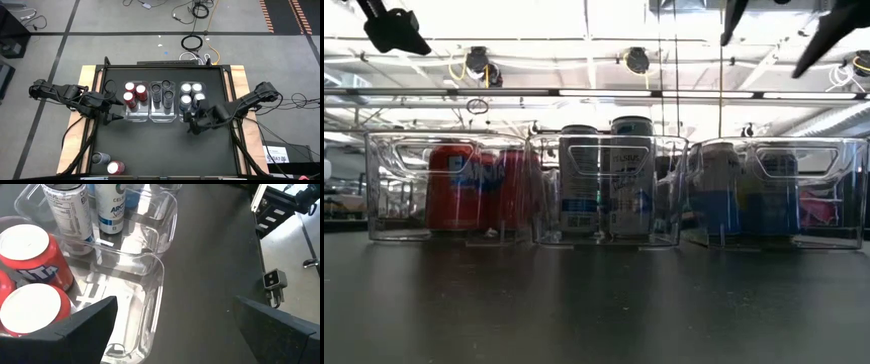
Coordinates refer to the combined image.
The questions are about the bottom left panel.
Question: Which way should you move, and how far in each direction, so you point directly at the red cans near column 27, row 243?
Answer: Left: 17.5 cm and up: 2.5 cm.

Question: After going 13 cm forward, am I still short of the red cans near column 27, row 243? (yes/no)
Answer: No.

